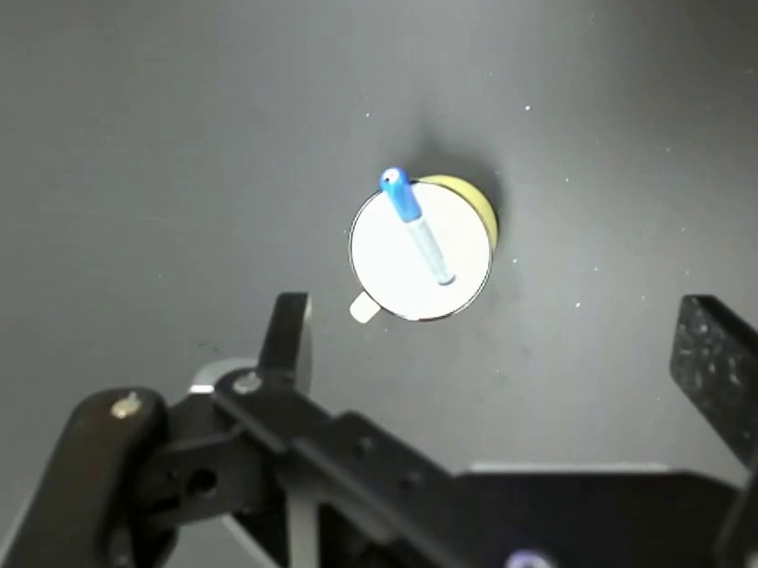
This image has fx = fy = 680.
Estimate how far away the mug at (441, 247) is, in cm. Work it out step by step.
True span: about 9.9 cm
Opposite edges: (348, 249), (495, 247)
Span in the image = sqrt((495 - 348)^2 + (249 - 247)^2) = 147 px
Distance = focal length * true span / span in the image = 680 * 9.9 / 147 = 45.8 cm
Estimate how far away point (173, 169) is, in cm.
58.9
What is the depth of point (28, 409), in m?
0.685
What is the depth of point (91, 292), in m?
0.636
